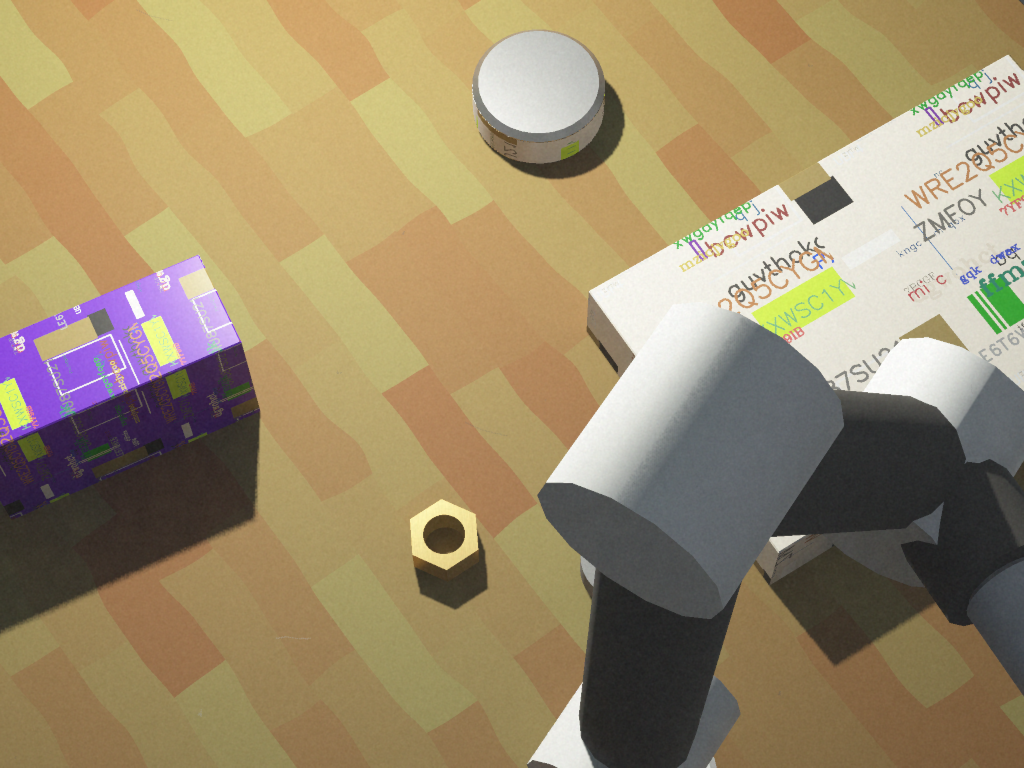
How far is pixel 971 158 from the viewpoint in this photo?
132.7 cm

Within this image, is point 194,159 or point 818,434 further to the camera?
point 194,159

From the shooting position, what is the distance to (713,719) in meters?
1.089

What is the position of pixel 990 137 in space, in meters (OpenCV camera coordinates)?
(0.295, -0.152, 1.333)

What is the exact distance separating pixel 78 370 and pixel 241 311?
150mm

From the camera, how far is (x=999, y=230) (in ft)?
4.283

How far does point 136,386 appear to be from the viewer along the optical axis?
4.002ft

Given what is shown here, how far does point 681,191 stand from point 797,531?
0.587m

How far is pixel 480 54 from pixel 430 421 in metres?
0.267

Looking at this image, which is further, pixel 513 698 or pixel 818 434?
pixel 513 698

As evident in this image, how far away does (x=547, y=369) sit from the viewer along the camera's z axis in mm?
1329

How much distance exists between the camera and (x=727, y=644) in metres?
1.253

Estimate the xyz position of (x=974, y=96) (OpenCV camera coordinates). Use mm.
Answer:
(288, -179, 1346)

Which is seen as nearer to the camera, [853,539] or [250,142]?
[853,539]

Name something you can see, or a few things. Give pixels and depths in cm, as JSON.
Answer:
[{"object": "nut", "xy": [438, 520], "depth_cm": 127.4}]

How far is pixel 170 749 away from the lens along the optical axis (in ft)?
4.033

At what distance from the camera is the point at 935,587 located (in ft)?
3.060

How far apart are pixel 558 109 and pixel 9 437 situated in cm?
40.4
